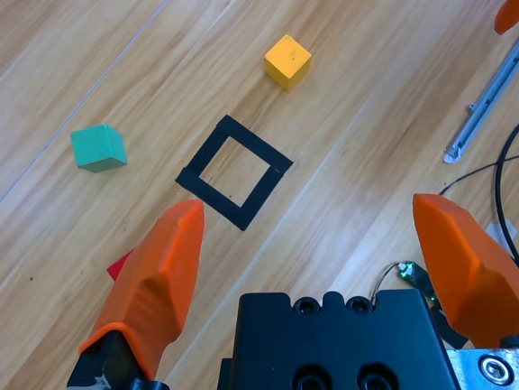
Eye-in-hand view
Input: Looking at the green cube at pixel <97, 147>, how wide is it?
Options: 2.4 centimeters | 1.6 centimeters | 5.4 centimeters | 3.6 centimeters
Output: 5.4 centimeters
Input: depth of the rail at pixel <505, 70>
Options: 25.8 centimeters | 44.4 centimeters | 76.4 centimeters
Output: 44.4 centimeters
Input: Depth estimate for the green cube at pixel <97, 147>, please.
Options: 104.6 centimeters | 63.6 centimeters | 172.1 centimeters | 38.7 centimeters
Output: 38.7 centimeters
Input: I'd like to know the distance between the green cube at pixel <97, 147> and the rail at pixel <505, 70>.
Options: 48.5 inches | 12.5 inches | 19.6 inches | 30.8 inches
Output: 19.6 inches
